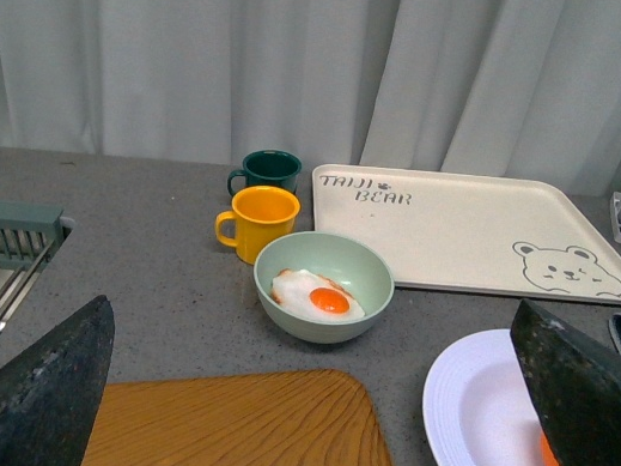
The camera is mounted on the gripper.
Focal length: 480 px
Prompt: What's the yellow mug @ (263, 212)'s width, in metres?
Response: Just about 0.090 m.

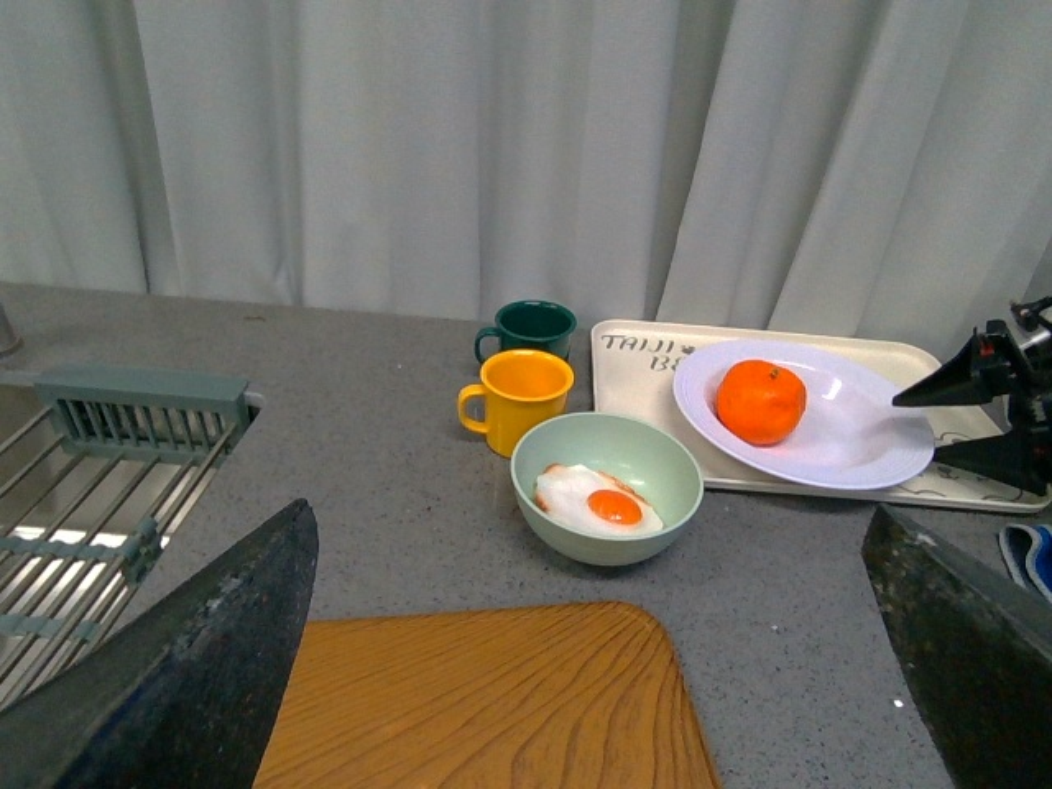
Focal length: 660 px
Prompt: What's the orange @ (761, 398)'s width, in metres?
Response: Just about 0.072 m.

